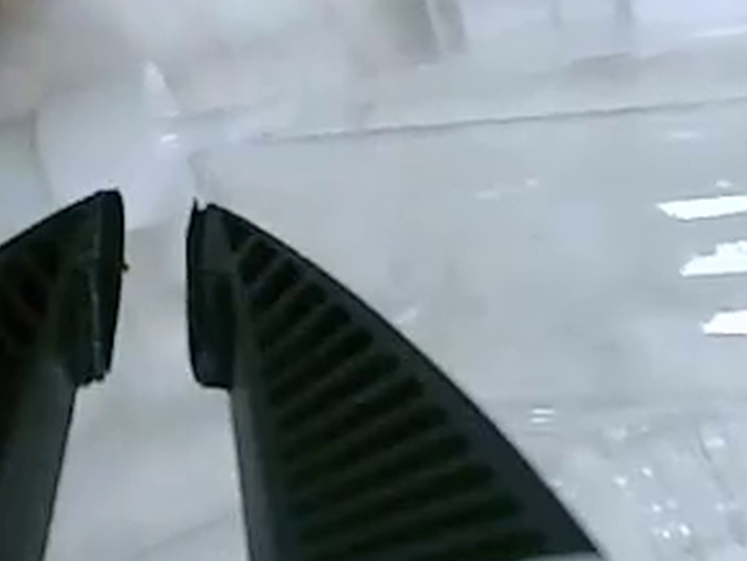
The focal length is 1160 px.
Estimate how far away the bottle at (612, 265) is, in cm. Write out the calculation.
True span ≈ 5.0 cm
Opposite edges: (599, 116), (625, 414)
Apparent span = sqrt((625 - 599)^2 + (414 - 116)^2) = 299 px
Distance from the camera = focal length * true span / apparent span = 1160 * 5.0 / 299 = 19.4 cm
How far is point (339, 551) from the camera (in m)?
0.088
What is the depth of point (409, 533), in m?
0.089
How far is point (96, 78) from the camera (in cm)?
18.9
